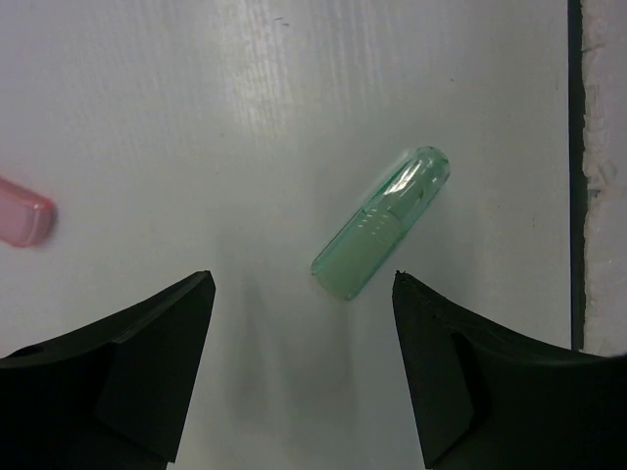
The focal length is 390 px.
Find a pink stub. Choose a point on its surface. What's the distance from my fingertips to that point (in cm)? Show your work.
Where the fingertips would meet: pixel (299, 283), depth ≈ 14.9 cm
Pink stub: pixel (26, 212), depth ≈ 17.9 cm
Forward = object depth - fingertip depth = 17.9 - 14.9 = 3.0 cm
Right of the fingertips ≈ -13.0 cm
Down from the fingertips ≈ -2.9 cm
Total distance = √(forward² + right² + down²) = √(3.0² + (-13.0)² + (-2.9)²) = 13.7 cm
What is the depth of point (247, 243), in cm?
19.4
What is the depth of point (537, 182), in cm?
18.7
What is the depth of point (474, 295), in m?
0.20
